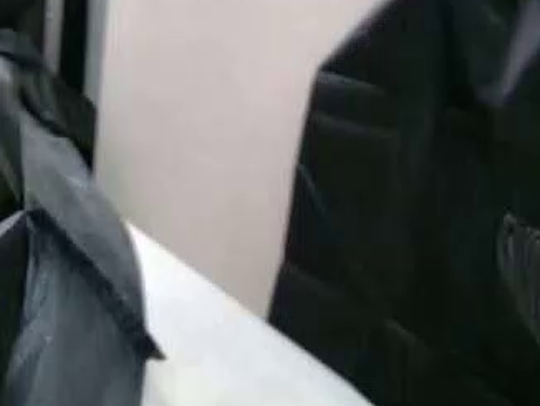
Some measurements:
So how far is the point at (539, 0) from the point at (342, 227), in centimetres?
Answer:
16.7 centimetres.
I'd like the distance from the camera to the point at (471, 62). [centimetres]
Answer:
35.1 centimetres.
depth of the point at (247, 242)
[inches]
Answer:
21.0 inches.
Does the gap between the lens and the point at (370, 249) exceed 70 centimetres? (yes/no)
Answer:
No.
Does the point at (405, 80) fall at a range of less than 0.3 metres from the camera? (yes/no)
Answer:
No.
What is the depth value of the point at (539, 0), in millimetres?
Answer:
323 millimetres.
